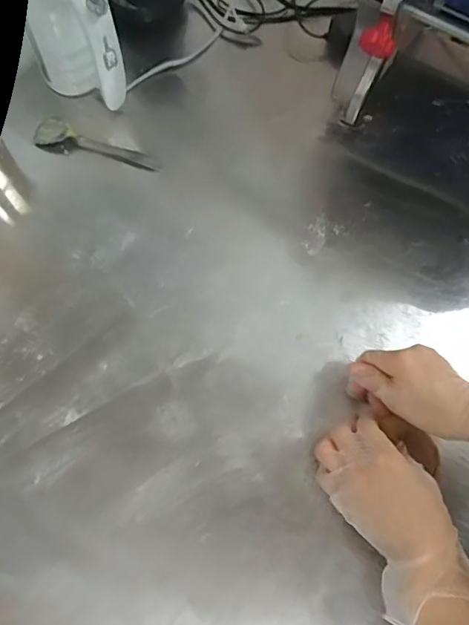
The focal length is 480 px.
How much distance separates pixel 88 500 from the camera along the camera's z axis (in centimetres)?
45.1

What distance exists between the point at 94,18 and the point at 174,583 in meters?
0.549

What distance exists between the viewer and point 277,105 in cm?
76.3

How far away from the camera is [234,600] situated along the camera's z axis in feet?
1.400

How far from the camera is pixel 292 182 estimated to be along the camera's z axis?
84.5cm

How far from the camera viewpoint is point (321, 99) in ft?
2.415

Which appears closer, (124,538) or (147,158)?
(124,538)

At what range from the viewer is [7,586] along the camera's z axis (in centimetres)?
42.6

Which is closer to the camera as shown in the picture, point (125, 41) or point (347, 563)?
point (347, 563)

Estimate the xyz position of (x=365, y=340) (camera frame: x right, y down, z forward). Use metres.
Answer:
(0.141, 0.030, 0.519)

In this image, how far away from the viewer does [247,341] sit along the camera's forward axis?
513mm

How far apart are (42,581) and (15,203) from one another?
0.431m

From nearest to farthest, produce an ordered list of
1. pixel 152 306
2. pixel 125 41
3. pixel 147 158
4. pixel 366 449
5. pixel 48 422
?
pixel 366 449, pixel 48 422, pixel 152 306, pixel 147 158, pixel 125 41

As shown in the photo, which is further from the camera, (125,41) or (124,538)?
(125,41)

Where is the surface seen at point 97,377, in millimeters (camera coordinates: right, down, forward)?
(-140, 67, 494)

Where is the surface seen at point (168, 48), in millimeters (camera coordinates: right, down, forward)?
(-99, -392, 717)

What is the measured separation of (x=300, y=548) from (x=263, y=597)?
0.052 m

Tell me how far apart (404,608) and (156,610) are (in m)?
0.210

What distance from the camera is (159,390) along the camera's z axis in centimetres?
49.2

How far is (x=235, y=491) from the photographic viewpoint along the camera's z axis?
460 millimetres

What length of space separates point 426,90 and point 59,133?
0.501 meters

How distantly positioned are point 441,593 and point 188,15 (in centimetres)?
77.0

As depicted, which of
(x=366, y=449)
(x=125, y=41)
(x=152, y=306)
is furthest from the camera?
(x=125, y=41)
